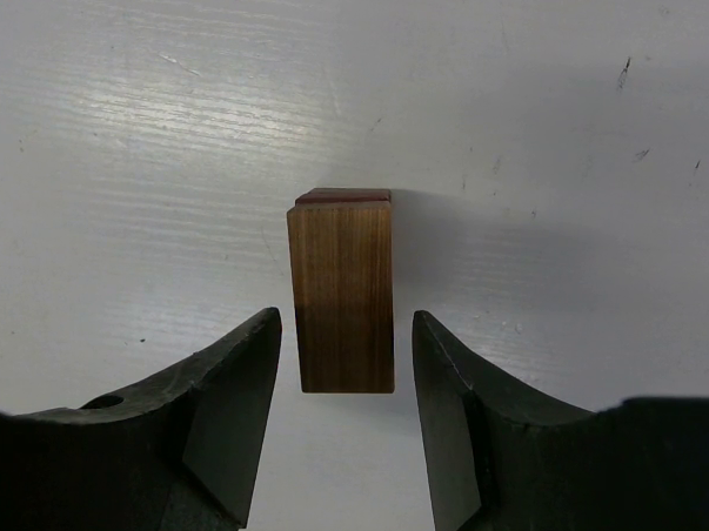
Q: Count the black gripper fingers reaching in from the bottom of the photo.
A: Two gripper fingers
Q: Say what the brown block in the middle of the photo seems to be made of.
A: It seems to be made of wood.
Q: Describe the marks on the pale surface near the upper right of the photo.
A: Small dark scuffs and nicks
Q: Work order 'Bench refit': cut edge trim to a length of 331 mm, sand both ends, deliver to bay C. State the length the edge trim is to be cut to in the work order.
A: The edge trim is to be cut to 331 mm.
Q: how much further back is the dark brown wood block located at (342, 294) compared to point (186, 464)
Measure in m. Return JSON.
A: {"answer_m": 0.065}
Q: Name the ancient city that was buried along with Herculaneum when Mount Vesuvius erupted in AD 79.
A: Pompeii was buried along with Herculaneum in that eruption.
